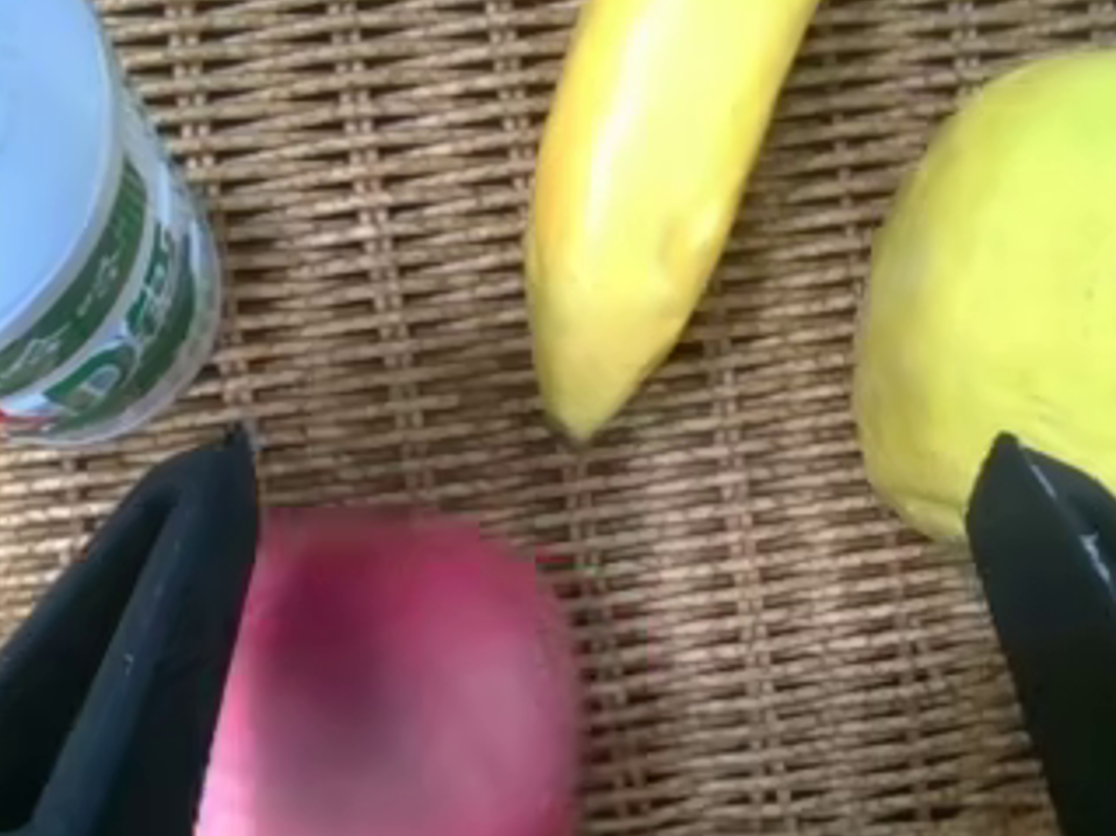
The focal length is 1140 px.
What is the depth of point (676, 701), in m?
0.21
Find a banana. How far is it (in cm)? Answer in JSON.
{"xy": [676, 103], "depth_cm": 17.4}
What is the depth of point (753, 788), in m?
0.21
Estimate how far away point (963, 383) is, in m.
0.16
